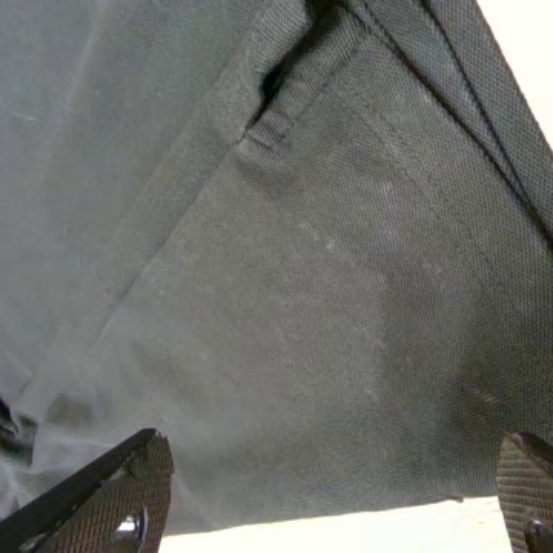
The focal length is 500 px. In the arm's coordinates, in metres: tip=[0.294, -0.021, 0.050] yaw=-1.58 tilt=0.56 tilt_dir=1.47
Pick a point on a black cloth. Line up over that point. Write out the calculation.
Black cloth: pixel (217, 229)
Spot straight below the gripper: (445, 331)
Gap right in the picture ~ -0.089 m
Gap up in the picture ~ 0.016 m
Picture right, in the arm's axes = (cos(yaw), sin(yaw)) = (cos(-1.58), sin(-1.58)) = (-0.009, -1.000)
Picture up, in the arm's axes = (-sin(yaw), cos(yaw)) = (1.000, -0.009)
Move = gap right * picture right + gap up * picture up = -0.089 * (-0.009, -1.000) + 0.016 * (1.000, -0.009) = (0.017, 0.089) m
Target = tip + move = (0.294, -0.021) + (0.017, 0.089) = (0.311, 0.068) m
Length of the move = sqrt(0.017**2 + 0.089**2) = 0.091 m
Lined up before moving (within 0.02 m)? 0.091 >= 0.02, so no
